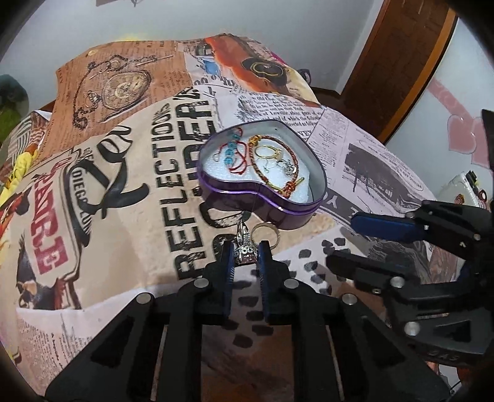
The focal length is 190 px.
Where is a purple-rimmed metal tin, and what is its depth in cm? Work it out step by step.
Position in the image: (254, 197)
Endpoints: (200, 150), (325, 188)
Span in pixels = sqrt((325 - 200)**2 + (188 - 150)**2) = 131 px
Actual span ~ 9.9 cm
Distance from the camera = focal length * actual span / span in pixels = 190 * 9.9 / 131 = 14.4 cm
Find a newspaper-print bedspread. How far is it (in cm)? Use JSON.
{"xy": [110, 218], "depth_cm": 11.4}
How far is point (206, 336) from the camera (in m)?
0.085
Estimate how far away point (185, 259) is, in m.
0.110
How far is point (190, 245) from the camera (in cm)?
11.6
